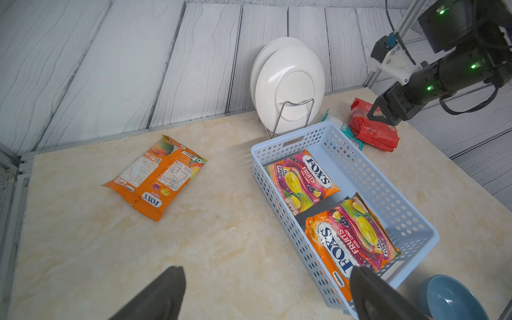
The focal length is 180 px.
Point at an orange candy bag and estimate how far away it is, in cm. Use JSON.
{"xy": [152, 181], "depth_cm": 37.8}
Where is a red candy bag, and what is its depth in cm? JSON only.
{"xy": [374, 132], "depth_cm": 53.2}
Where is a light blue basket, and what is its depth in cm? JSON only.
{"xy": [354, 174], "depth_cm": 46.1}
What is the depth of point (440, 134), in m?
0.658
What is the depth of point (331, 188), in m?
0.410
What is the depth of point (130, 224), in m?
0.343
